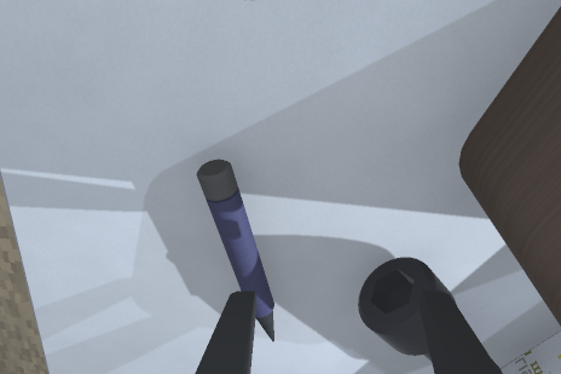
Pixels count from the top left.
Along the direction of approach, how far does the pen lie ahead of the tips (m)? 0.019
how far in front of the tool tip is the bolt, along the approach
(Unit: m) 0.022
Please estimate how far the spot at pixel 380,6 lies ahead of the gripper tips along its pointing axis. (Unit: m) 0.033
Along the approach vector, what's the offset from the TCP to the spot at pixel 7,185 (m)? 0.025
